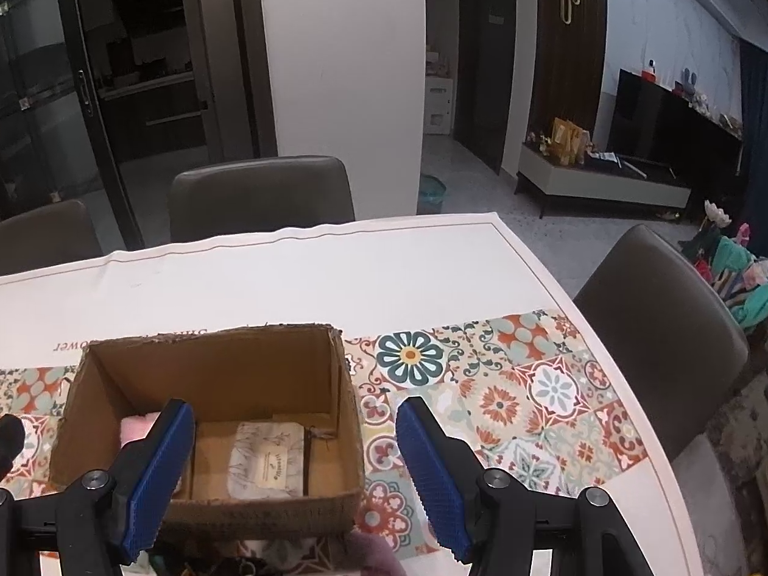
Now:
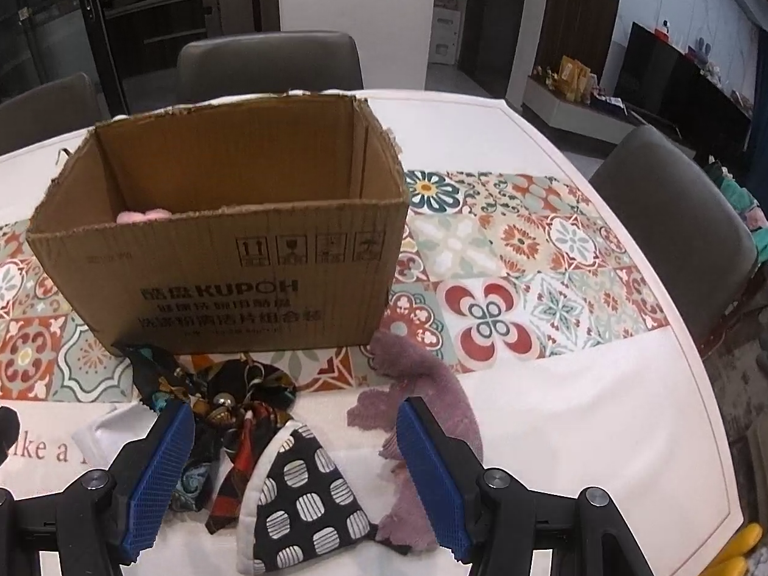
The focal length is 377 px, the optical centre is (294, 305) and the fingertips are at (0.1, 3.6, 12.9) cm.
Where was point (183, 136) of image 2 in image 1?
[173, 356]
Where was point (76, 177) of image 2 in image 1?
[79, 404]
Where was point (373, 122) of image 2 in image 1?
[346, 354]
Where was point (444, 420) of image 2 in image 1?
out of view
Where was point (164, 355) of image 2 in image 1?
[174, 558]
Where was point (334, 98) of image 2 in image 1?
[310, 328]
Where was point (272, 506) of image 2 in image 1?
out of view
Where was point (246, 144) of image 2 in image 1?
[232, 364]
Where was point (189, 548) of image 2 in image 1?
out of view
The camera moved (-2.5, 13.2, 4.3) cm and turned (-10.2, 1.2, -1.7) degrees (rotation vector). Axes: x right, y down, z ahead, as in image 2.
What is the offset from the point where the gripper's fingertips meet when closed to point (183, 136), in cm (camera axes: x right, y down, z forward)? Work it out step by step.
Match in image 1: (173, 356)
Lens distortion: too large to triangulate
Depth by eye ≈ 29.3 cm
Right of the camera ≈ -9.6 cm
Down from the camera ≈ -14.6 cm
Offset = (right, down, depth) - fingertips = (-9.6, -14.6, 29.3) - (0.1, 3.6, 12.9) = (-9.7, -18.2, 16.4) cm
Between the fingers? no
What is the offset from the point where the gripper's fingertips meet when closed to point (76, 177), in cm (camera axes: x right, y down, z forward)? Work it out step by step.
Match in image 1: (79, 404)
Lens distortion: too large to triangulate
Depth by eye ≈ 25.1 cm
Right of the camera ≈ -17.4 cm
Down from the camera ≈ -10.2 cm
Offset = (right, down, depth) - fingertips = (-17.4, -10.2, 25.1) - (0.1, 3.6, 12.9) = (-17.5, -13.8, 12.2) cm
Between the fingers? no
